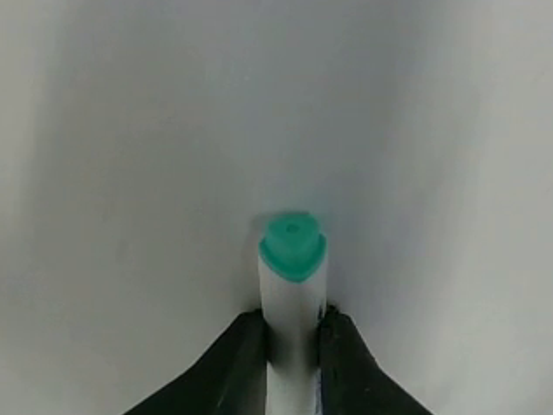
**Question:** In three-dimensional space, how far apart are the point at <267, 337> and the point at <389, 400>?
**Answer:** I'd say 5.1 centimeters.

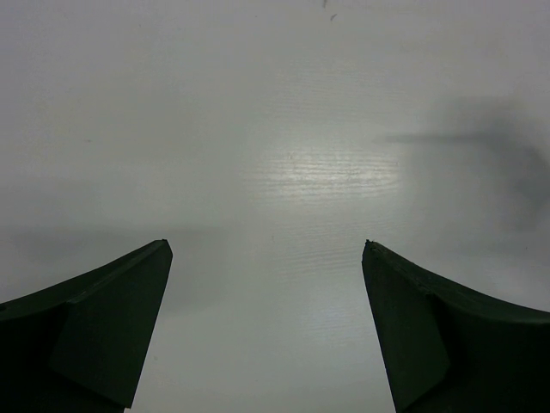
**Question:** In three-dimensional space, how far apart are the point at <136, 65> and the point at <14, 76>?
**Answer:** I'd say 9.6 centimeters.

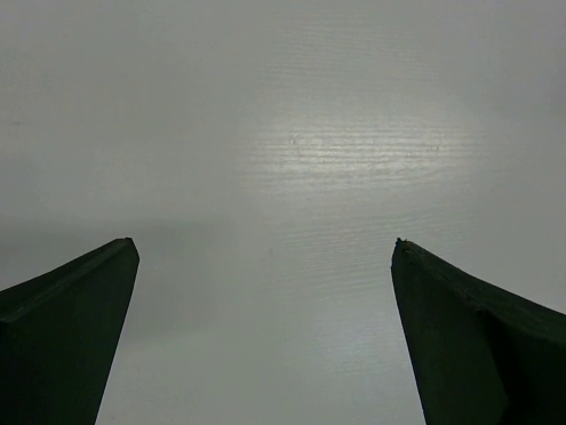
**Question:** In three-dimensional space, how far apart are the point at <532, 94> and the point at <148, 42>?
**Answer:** I'd say 29.9 centimeters.

